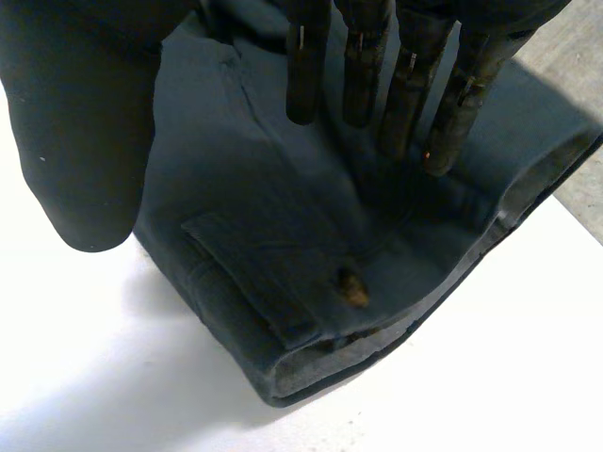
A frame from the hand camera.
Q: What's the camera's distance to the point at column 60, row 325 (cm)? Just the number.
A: 12.9
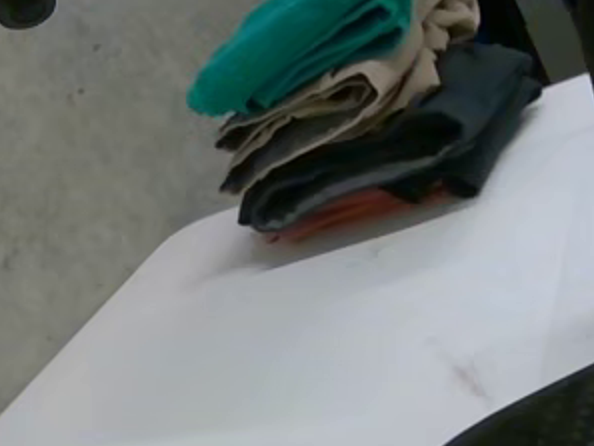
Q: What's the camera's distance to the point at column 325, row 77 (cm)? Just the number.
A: 58.8
